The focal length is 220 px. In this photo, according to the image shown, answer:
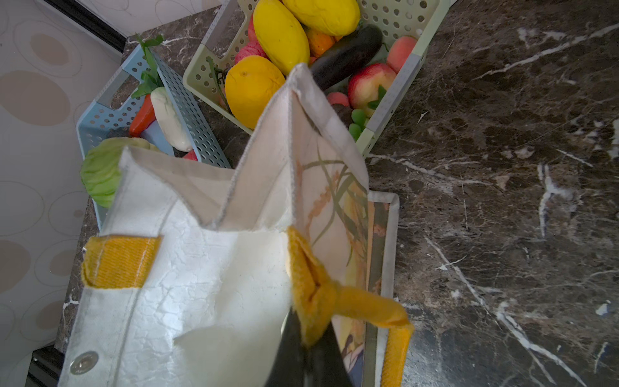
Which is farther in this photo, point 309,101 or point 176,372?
point 176,372

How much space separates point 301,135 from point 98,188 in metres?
0.302

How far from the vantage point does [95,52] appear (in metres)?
0.562

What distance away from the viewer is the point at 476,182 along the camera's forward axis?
24.5 centimetres

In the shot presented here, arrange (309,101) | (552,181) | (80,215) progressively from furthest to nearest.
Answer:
(80,215), (552,181), (309,101)

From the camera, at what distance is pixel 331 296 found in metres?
0.075

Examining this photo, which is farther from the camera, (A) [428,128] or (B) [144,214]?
(A) [428,128]

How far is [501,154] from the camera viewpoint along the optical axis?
24.0 cm

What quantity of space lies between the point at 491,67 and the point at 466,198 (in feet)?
0.502

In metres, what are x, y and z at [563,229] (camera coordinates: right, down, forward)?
(0.250, 0.034, 0.213)

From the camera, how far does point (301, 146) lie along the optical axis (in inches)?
3.96

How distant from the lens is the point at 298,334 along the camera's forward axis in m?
0.074

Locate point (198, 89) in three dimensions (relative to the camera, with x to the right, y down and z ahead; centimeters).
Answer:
(-17.4, -15.1, 33.9)

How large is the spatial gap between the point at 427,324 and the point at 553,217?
0.163m

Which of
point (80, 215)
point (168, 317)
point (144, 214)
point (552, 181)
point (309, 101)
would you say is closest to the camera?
point (309, 101)

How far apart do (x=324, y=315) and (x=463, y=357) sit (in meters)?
0.247

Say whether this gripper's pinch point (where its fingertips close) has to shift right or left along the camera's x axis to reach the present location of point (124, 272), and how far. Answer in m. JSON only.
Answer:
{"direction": "left", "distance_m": 0.138}

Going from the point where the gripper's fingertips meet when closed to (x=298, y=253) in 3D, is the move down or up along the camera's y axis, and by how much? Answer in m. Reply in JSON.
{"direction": "up", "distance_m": 0.030}

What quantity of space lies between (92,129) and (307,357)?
0.583 metres

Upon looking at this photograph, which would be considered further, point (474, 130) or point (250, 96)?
point (474, 130)

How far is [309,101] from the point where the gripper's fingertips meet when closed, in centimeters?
9.0

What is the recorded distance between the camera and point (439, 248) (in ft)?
0.807

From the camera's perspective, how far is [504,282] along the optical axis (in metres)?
0.222

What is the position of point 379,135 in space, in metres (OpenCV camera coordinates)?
(0.094, -0.071, 0.290)

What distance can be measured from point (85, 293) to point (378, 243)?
0.270m

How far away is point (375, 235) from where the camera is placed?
0.269 metres

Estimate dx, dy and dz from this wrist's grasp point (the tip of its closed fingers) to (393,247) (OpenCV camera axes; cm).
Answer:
(10.2, 1.3, 16.7)
